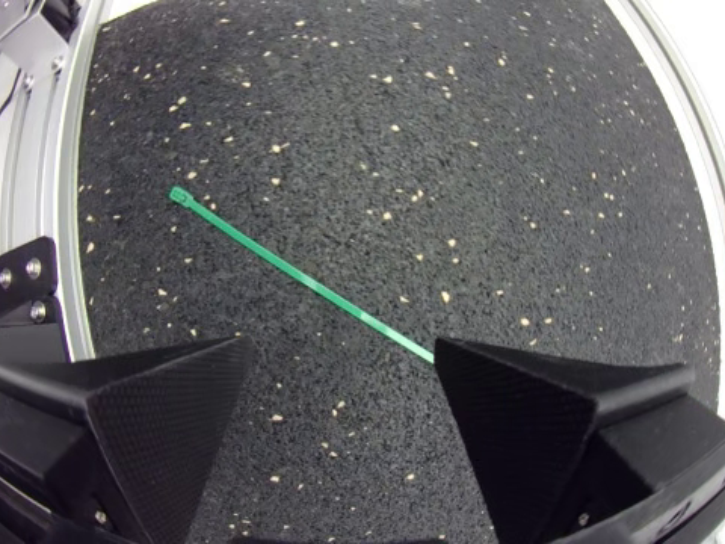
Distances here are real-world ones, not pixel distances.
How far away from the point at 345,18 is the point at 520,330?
0.259m

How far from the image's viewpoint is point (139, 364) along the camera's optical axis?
0.057 m

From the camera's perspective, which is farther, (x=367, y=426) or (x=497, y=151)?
(x=497, y=151)

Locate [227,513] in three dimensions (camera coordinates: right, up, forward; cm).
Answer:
(-8.9, -16.6, 17.8)

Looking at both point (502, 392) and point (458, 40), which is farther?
point (458, 40)

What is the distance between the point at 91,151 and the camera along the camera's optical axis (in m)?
0.187

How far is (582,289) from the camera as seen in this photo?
0.693 ft

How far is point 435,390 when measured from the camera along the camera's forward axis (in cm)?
19.7

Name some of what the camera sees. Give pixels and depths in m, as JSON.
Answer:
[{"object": "mat", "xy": [482, 151], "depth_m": 0.211}]

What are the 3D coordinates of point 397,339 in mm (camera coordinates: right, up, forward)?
(21, -39, 197)

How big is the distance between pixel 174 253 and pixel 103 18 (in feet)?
0.917

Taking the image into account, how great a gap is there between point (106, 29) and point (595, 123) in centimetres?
45.7

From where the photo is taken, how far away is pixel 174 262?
0.619 ft

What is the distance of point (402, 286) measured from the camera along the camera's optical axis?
0.655 ft

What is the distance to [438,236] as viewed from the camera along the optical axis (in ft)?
0.669

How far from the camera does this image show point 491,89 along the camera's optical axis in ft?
0.711

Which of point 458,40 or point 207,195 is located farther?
point 458,40

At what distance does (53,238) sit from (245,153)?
0.486 ft
